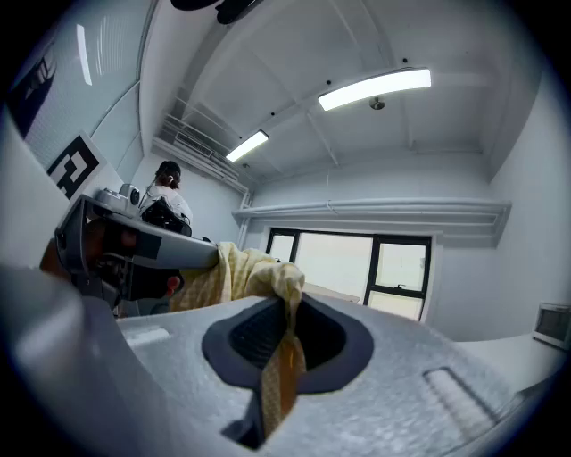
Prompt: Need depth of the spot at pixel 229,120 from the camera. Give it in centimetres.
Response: about 236.2 cm

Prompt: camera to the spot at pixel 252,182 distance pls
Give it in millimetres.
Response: about 4386 mm

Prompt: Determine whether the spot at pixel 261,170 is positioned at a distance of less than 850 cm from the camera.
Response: yep

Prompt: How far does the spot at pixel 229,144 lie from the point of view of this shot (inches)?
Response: about 119.2 in

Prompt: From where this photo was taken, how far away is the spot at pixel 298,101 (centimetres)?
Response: about 173.9 cm

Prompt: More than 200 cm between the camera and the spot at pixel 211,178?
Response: yep

